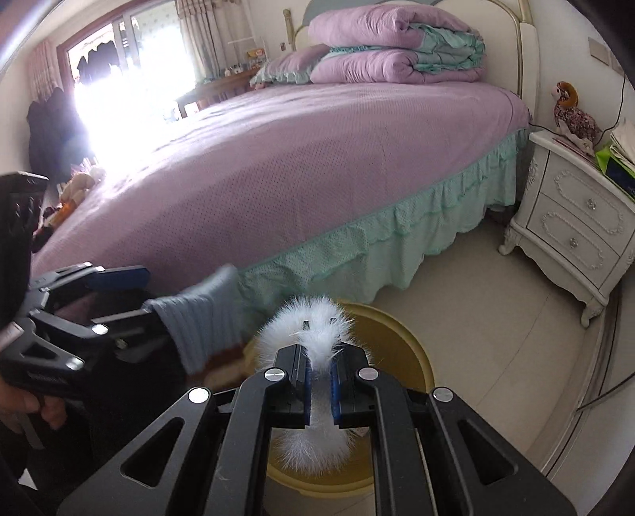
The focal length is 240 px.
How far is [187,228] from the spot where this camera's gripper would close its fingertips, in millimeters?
217

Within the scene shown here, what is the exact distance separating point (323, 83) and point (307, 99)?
53.5cm

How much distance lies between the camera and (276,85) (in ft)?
4.004

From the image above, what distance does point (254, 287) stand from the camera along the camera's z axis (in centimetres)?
36.1

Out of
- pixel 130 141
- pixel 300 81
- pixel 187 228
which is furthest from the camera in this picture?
pixel 130 141

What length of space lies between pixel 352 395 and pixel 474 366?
2.027 feet

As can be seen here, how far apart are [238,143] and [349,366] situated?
32.4 centimetres

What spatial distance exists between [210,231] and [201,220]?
1.8cm

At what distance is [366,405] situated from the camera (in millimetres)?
69

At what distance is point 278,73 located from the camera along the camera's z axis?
1094 mm

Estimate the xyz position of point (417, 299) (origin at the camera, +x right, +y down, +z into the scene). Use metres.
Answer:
(0.295, 0.096, 0.668)

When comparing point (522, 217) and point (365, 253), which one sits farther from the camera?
point (522, 217)

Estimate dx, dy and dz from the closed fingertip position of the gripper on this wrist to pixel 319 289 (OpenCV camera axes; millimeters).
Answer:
(4, 3, 301)

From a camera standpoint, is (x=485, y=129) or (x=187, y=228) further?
(x=485, y=129)

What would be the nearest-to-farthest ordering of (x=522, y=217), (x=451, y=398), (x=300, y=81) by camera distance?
(x=451, y=398) → (x=522, y=217) → (x=300, y=81)

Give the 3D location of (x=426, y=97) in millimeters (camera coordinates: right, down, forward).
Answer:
(227, -351, 376)

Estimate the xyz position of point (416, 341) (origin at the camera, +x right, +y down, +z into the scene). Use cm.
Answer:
(14.2, 10.6, 31.3)

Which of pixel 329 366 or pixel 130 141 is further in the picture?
pixel 130 141

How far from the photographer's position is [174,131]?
62.2 cm

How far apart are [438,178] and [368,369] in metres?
0.468

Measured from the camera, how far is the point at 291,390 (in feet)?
0.247

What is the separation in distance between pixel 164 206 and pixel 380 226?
347 mm

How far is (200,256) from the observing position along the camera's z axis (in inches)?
11.30

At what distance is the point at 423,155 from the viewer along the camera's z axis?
0.373 m

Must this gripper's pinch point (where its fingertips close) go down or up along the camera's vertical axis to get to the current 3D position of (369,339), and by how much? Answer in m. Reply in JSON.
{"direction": "down", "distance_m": 0.093}

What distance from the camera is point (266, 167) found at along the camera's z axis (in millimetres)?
278

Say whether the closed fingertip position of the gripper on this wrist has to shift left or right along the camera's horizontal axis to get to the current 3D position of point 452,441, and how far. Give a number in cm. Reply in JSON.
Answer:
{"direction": "right", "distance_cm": 3.5}
